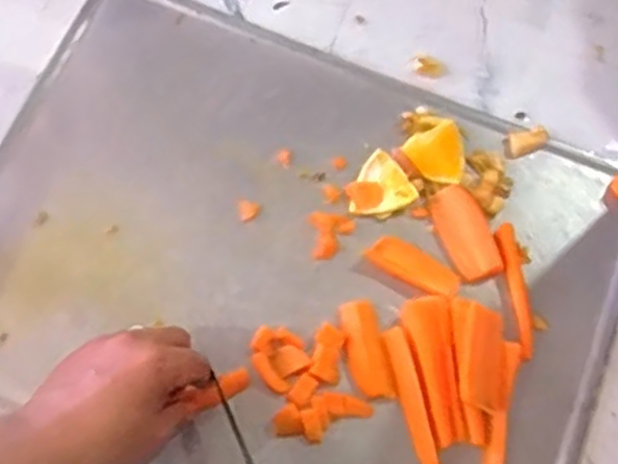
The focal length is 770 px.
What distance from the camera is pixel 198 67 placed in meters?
0.59

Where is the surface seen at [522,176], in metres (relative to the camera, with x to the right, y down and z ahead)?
(0.155, -0.041, 0.551)

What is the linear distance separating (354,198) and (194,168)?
0.12 meters

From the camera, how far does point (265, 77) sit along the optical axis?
0.58 meters

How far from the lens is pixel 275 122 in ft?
1.89

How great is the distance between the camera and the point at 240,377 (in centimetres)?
50.8

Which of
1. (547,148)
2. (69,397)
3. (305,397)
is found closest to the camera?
(69,397)

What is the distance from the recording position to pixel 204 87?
582mm

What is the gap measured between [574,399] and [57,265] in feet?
1.20

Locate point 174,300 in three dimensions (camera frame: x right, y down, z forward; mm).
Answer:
(-93, 48, 538)

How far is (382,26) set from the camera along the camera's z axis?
593 millimetres

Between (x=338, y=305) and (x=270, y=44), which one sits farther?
(x=270, y=44)

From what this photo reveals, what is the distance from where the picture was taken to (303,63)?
0.58m

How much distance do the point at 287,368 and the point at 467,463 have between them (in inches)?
5.17

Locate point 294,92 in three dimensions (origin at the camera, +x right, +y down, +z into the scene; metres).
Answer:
(-0.011, -0.105, 0.578)

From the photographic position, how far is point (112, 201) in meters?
0.56

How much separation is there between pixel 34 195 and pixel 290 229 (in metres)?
0.18

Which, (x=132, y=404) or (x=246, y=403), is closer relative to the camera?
(x=132, y=404)

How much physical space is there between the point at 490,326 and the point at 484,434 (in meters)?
0.07

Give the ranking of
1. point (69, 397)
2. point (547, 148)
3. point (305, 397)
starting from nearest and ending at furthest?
1. point (69, 397)
2. point (305, 397)
3. point (547, 148)

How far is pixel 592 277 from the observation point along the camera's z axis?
21.10 inches

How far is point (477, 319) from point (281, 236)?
5.89 inches
